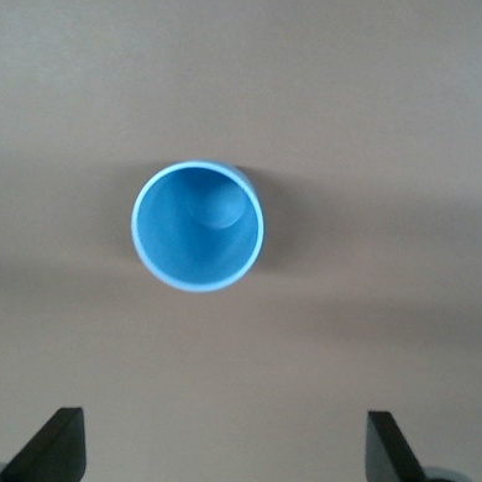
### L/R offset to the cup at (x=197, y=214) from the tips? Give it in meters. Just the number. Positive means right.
-0.039

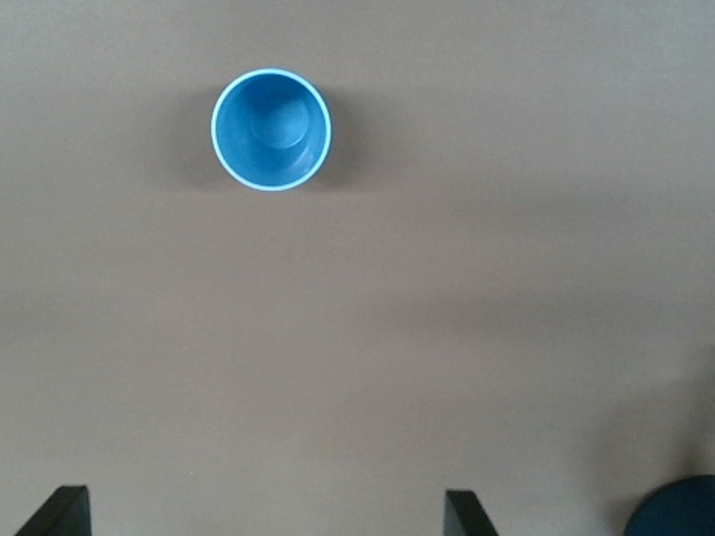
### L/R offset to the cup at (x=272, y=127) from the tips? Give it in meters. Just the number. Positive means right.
-0.019

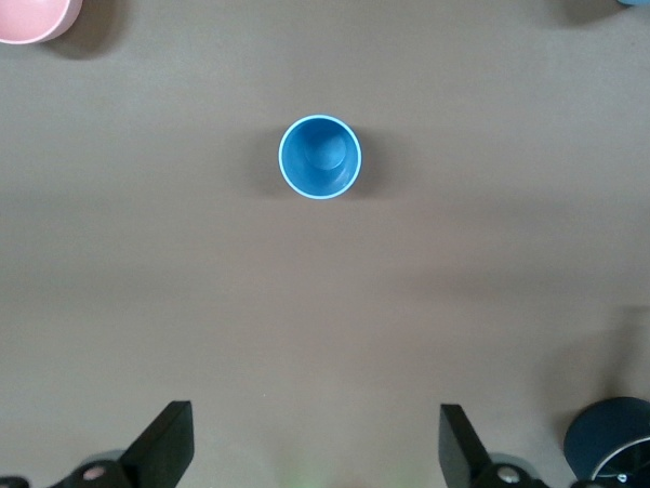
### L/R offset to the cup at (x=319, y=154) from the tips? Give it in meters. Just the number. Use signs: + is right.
-0.019

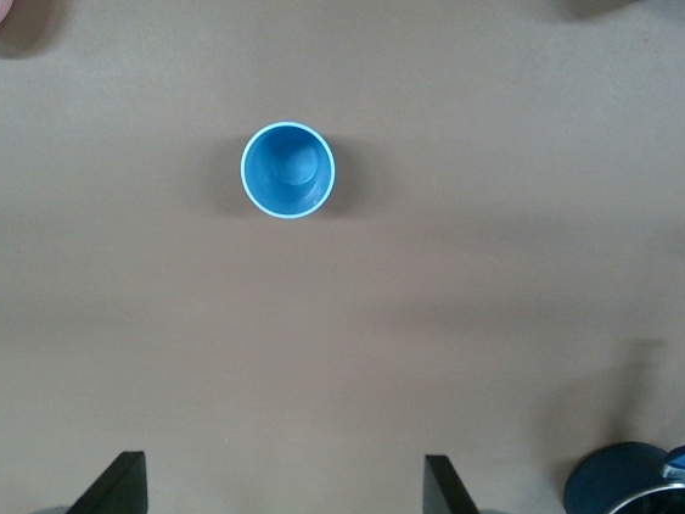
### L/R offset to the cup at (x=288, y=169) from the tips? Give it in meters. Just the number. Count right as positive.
-0.019

